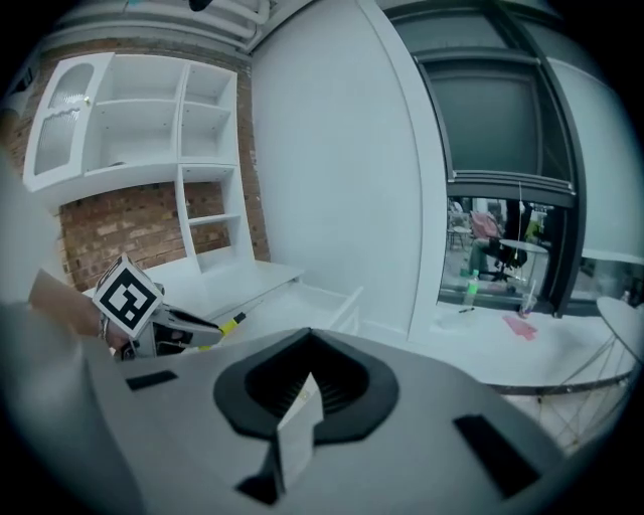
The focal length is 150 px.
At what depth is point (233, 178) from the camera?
653mm

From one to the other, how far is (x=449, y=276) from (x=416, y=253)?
0.549 meters

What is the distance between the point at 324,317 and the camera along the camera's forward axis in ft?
1.573

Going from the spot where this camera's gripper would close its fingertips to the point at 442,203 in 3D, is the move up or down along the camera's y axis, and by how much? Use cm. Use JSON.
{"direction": "up", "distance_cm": 24.1}

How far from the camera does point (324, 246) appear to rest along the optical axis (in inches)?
32.77

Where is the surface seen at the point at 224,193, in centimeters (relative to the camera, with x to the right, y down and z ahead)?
(-52.7, -35.3, 75.0)

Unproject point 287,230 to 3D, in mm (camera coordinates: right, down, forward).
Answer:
(-201, -164, 981)

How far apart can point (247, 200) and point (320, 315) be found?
931mm

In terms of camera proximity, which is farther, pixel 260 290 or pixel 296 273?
pixel 296 273

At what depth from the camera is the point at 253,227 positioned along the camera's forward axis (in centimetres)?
105.5

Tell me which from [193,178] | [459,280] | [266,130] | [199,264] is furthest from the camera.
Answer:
[266,130]

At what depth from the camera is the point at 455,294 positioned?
69.1cm

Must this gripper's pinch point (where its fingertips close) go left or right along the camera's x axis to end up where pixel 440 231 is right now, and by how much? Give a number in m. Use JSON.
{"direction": "right", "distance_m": 0.458}

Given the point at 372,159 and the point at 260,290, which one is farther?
the point at 372,159

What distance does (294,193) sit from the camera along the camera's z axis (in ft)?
2.815

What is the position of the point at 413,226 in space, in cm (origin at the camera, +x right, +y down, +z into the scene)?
(37.8, -11.5, 54.2)

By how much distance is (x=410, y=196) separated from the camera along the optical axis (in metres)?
0.518

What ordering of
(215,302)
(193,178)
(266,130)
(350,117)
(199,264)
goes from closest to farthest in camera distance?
(215,302)
(350,117)
(193,178)
(199,264)
(266,130)

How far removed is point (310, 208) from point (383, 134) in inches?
19.96

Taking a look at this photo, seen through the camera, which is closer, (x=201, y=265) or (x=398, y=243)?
(x=398, y=243)

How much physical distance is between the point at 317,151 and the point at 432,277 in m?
0.789

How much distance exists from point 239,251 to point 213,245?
0.719 ft

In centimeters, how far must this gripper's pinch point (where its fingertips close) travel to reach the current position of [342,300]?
35.6

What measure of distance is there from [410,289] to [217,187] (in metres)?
1.208

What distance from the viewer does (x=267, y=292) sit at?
41.8 cm

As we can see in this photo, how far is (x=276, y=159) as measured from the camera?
0.867 metres

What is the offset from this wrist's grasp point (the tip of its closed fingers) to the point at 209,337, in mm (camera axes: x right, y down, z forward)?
(-166, 78, 89)
